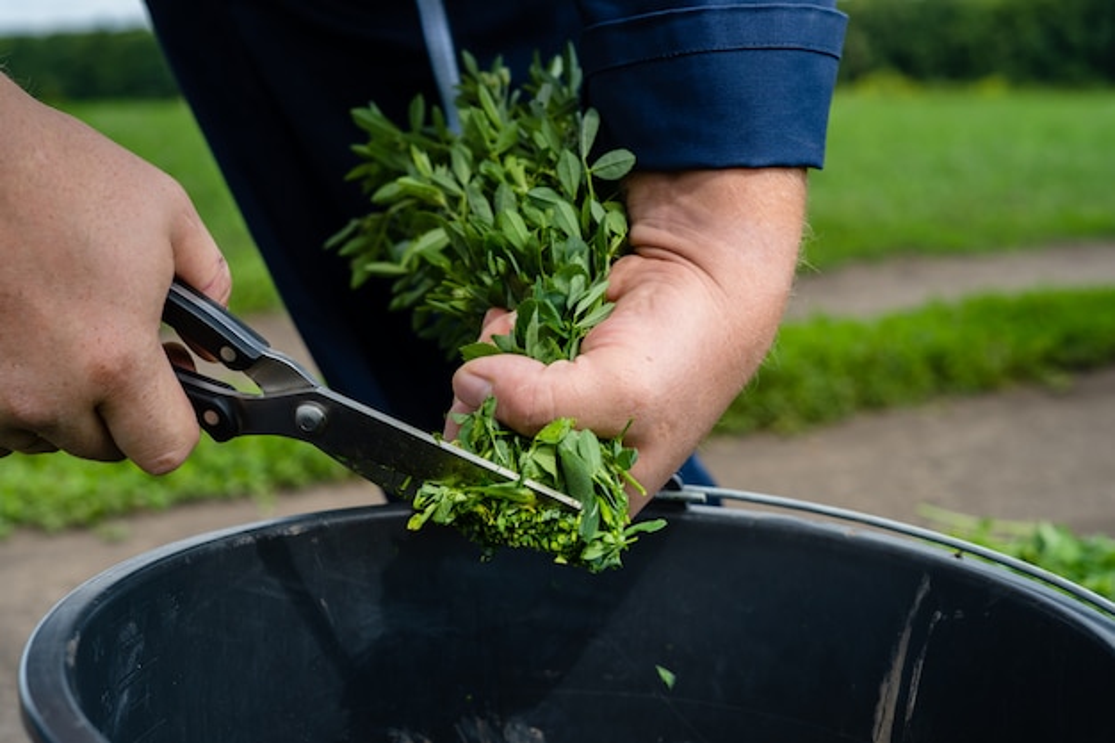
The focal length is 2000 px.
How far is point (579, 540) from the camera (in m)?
0.847
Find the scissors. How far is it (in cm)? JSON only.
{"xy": [316, 410], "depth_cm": 87.2}
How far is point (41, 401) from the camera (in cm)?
80.5
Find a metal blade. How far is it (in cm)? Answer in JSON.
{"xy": [380, 444], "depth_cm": 87.0}
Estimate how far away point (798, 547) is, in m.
0.936
